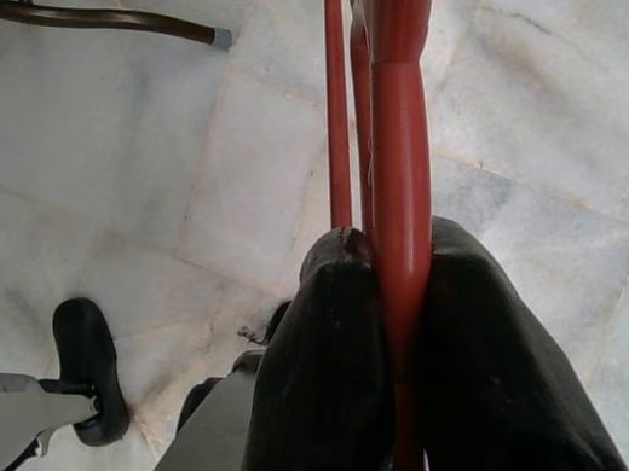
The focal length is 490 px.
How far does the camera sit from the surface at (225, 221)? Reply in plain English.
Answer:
The distance from the camera to the surface at (225, 221) is 65.8 centimetres.
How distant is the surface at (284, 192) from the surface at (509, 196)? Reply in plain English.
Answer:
Going straight from the surface at (509, 196) to the surface at (284, 192) covers 29.8 centimetres.
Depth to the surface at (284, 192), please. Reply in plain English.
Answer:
The camera sees the surface at (284, 192) at a depth of 65.6 centimetres.
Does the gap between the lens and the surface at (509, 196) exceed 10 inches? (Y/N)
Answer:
Y
